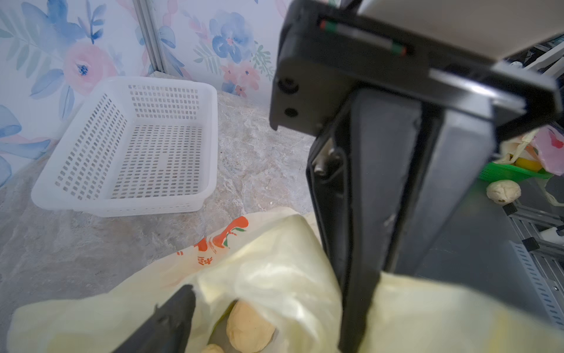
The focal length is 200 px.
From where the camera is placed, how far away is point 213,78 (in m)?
0.72

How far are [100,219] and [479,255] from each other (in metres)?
0.86

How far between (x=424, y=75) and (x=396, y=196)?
0.04 m

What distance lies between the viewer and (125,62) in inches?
23.91

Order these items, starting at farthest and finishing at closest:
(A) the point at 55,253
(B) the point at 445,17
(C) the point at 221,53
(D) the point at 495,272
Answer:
(C) the point at 221,53
(D) the point at 495,272
(A) the point at 55,253
(B) the point at 445,17

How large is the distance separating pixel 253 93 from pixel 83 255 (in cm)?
62.9

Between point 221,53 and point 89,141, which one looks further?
point 221,53

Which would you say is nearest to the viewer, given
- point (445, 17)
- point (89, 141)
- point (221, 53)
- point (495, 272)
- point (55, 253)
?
point (445, 17)

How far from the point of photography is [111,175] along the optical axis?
42.8 cm

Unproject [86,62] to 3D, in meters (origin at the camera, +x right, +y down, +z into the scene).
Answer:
(-0.489, -0.281, 0.504)

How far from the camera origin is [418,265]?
0.198ft

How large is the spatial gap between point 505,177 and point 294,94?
2.839ft

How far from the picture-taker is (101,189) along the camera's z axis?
400mm

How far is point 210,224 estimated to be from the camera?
0.42 meters

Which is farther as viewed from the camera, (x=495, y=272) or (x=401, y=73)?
(x=495, y=272)

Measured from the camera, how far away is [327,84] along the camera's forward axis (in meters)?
0.07

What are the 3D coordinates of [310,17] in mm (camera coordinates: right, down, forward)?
(11, -49, 63)

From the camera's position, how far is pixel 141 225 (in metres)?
0.39

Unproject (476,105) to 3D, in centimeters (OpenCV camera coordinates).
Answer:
(6.1, -2.1, 6.0)

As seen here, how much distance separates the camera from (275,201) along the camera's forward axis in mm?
481

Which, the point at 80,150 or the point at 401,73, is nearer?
the point at 401,73

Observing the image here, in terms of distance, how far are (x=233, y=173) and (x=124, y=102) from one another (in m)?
0.32

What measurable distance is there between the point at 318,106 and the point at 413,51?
0.109ft
